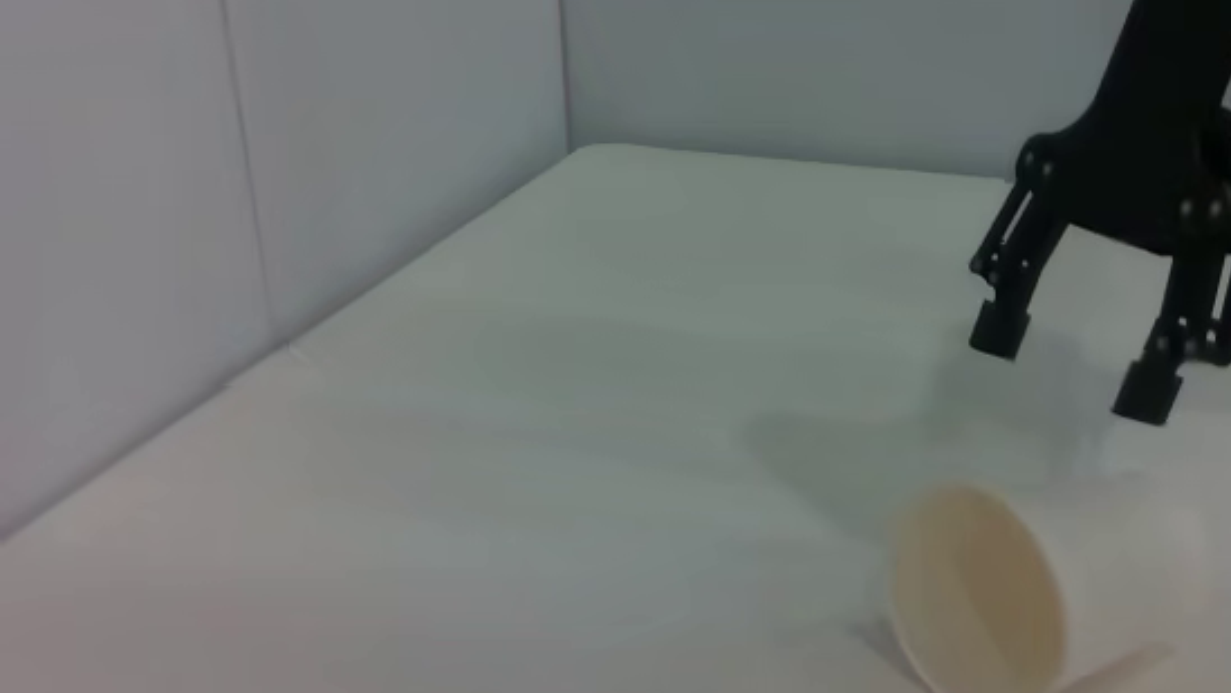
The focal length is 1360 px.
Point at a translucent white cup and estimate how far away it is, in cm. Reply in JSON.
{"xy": [1019, 595], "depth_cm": 40.8}
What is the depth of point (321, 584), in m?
0.47
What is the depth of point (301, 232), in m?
0.67
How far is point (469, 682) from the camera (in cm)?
42.6
